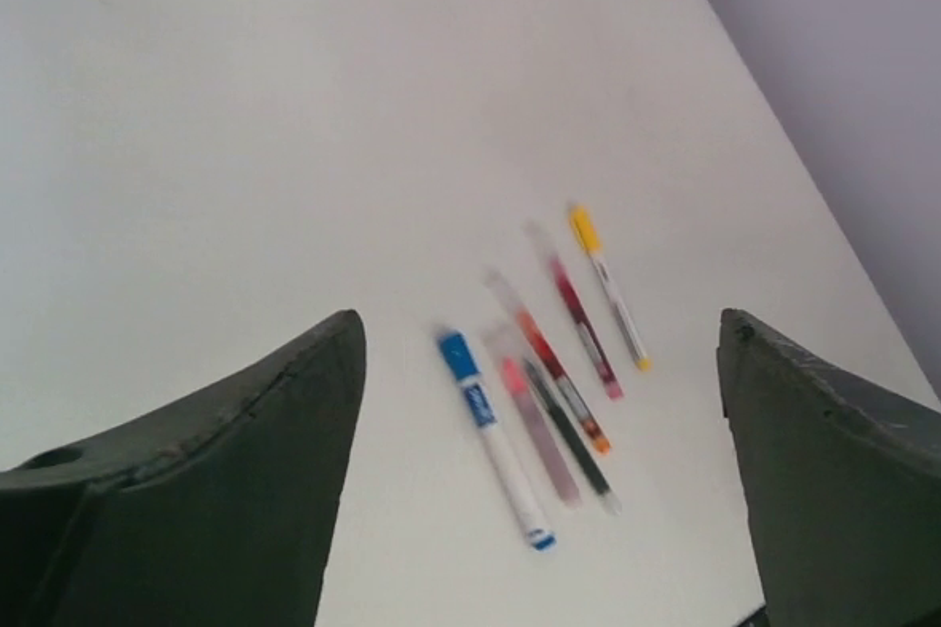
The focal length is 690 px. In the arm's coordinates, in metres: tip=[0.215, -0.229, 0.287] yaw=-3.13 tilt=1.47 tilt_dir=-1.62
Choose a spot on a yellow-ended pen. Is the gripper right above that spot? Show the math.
Yellow-ended pen: pixel (589, 243)
Spot straight below the gripper: (284, 538)
Error right in the picture ~ 0.190 m
Error up in the picture ~ 0.239 m
Picture right, in the arm's axes = (cos(yaw), sin(yaw)) = (cos(-3.13), sin(-3.13)) = (-1.000, -0.012)
Picture up, in the arm's axes = (-sin(yaw), cos(yaw)) = (0.012, -1.000)
Move = error right * picture right + error up * picture up = 0.190 * (-1.000, -0.012) + 0.239 * (0.012, -1.000) = (-0.187, -0.241) m
New position = tip + move = (0.215, -0.229) + (-0.187, -0.241) = (0.028, -0.470) m
Length of the move = sqrt((-0.187)**2 + (-0.241)**2) = 0.305 m
Lined up (within 0.02 m)? 0.305 >= 0.02, so no
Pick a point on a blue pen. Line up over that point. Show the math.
Blue pen: pixel (453, 348)
Spot straight below the gripper: (284, 538)
Error right in the picture ~ 0.081 m
Error up in the picture ~ 0.122 m
Picture right, in the arm's axes = (cos(yaw), sin(yaw)) = (cos(-3.13), sin(-3.13)) = (-1.000, -0.012)
Picture up, in the arm's axes = (-sin(yaw), cos(yaw)) = (0.012, -1.000)
Move = error right * picture right + error up * picture up = 0.081 * (-1.000, -0.012) + 0.122 * (0.012, -1.000) = (-0.080, -0.123) m
New position = tip + move = (0.215, -0.229) + (-0.080, -0.123) = (0.135, -0.352) m
Length of the move = sqrt((-0.080)**2 + (-0.123)**2) = 0.147 m
Lined up before moving (within 0.02 m)? 0.147 >= 0.02, so no
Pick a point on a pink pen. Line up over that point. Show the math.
Pink pen: pixel (501, 340)
Spot straight below the gripper: (284, 538)
Error right in the picture ~ 0.119 m
Error up in the picture ~ 0.139 m
Picture right, in the arm's axes = (cos(yaw), sin(yaw)) = (cos(-3.13), sin(-3.13)) = (-1.000, -0.012)
Picture up, in the arm's axes = (-sin(yaw), cos(yaw)) = (0.012, -1.000)
Move = error right * picture right + error up * picture up = 0.119 * (-1.000, -0.012) + 0.139 * (0.012, -1.000) = (-0.117, -0.140) m
New position = tip + move = (0.215, -0.229) + (-0.117, -0.140) = (0.098, -0.369) m
Length of the move = sqrt((-0.117)**2 + (-0.140)**2) = 0.182 m
Lined up before moving (within 0.02 m)? 0.182 >= 0.02, so no
